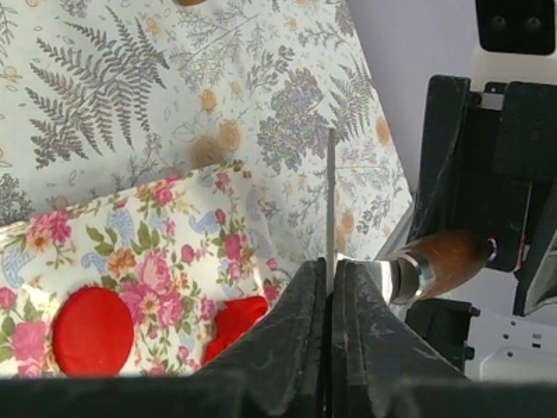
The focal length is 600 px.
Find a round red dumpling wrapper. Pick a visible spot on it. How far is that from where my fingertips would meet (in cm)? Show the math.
Where the fingertips would meet: pixel (337, 275), depth ≈ 14.9 cm
Round red dumpling wrapper: pixel (94, 325), depth ≈ 40.6 cm
Ahead = object depth - fingertip depth = 40.6 - 14.9 = 25.7 cm
Right of the fingertips ≈ -16.9 cm
Down from the fingertips ≈ 6.6 cm
Straight-line distance = sqrt(ahead^2 + right^2 + down^2) = sqrt(25.7^2 + (-16.9)^2 + 6.6^2) = 31.5 cm
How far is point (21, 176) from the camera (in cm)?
38.4
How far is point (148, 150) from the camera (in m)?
0.479
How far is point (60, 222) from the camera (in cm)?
40.1
